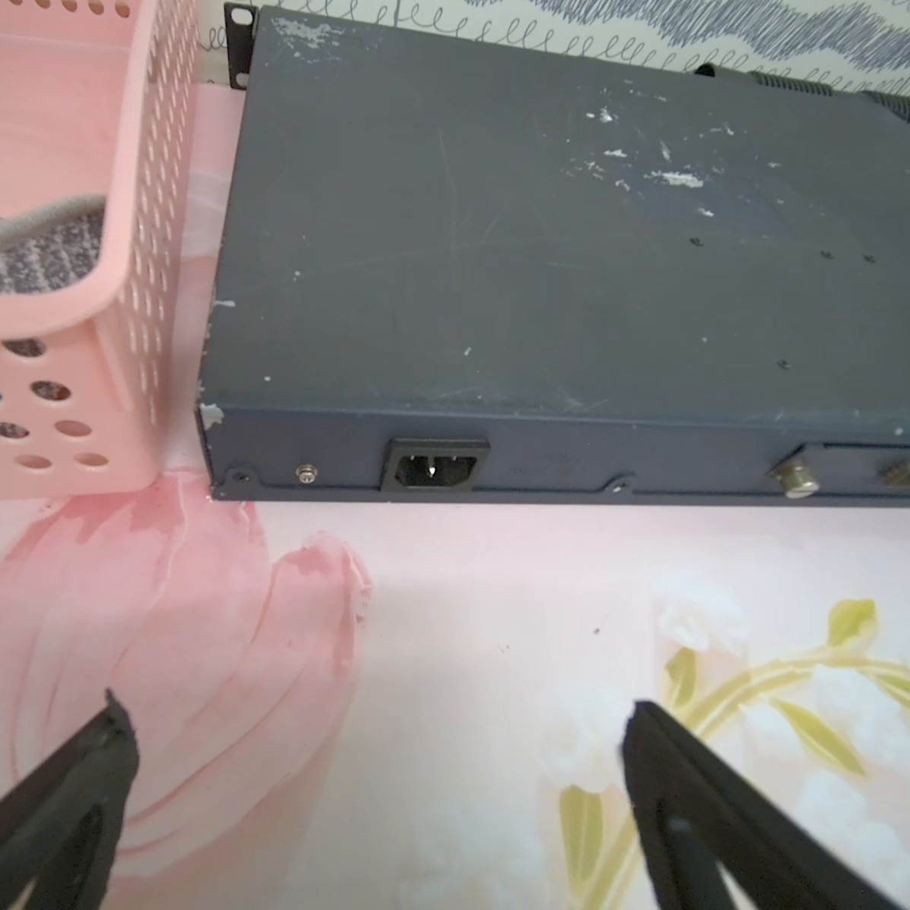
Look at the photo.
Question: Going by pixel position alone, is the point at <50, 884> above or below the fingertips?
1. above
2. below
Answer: 2

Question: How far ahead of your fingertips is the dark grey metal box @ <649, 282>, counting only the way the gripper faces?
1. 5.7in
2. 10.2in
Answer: 1

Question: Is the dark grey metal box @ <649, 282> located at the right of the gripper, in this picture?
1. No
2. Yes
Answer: 2

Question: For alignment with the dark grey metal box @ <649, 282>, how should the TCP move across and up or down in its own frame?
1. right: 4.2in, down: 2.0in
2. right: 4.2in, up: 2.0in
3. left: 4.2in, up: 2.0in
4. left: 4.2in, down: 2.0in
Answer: 2

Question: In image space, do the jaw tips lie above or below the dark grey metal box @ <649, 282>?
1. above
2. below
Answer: 2

